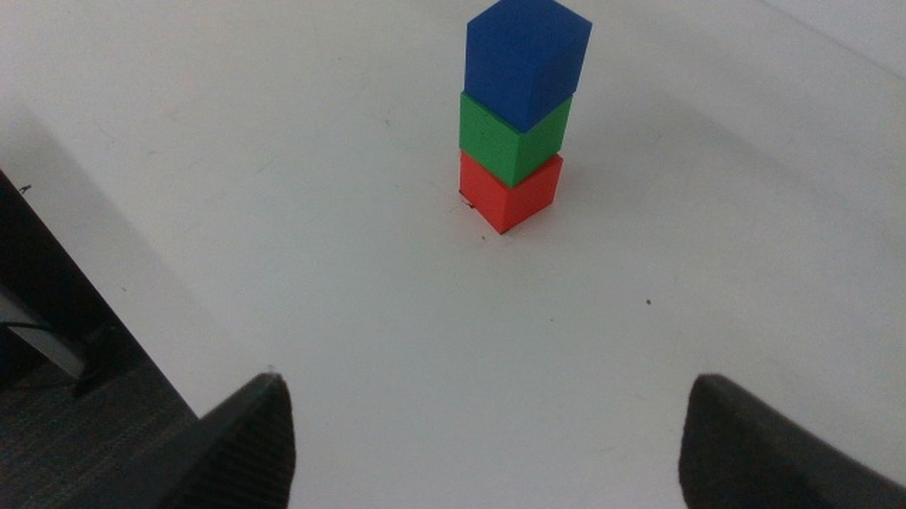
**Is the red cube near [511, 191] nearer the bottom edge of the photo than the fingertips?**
no

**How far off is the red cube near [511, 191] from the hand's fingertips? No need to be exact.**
12 in

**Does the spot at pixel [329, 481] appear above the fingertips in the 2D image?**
no

